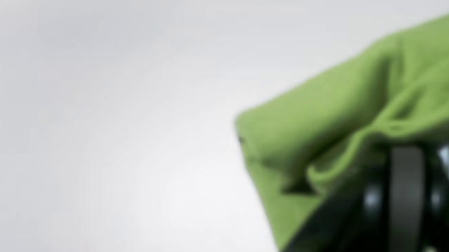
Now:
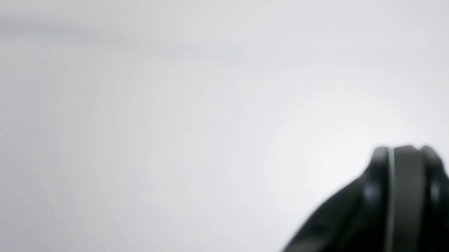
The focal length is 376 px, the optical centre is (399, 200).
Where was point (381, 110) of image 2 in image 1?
[97, 135]
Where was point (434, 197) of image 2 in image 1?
on the gripper
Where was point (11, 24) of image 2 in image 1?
out of view
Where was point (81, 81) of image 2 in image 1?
out of view
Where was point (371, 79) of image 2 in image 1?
[79, 74]
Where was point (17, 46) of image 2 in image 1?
out of view
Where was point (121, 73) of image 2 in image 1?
out of view
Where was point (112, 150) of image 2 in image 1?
out of view
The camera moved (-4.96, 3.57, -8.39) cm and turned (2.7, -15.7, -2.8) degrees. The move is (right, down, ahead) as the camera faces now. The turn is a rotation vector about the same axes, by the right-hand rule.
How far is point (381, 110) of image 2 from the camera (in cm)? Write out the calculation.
In image 1: (97, 135)
Lens distortion: small
With the camera's turn undone = (97, 135) rotated by (-2.7, 15.7, 2.8) degrees = (243, 152)
Parallax in x = 243 - 381 = -138 px
Pixels from centre = 243 - 399 = -156 px
Depth = (focal length × move right - pixels from centre × move ahead) / parallax = (376 × (-4.96) - (-156) × (-8.39)) / (-138) = (-1864.96 - 1308.84) / (-138) = -3173.8 / (-138) = 23.0 cm
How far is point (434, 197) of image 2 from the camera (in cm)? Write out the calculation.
In image 1: it moves with the camera, so can't triangulate
Depth ≈ 9.5 cm
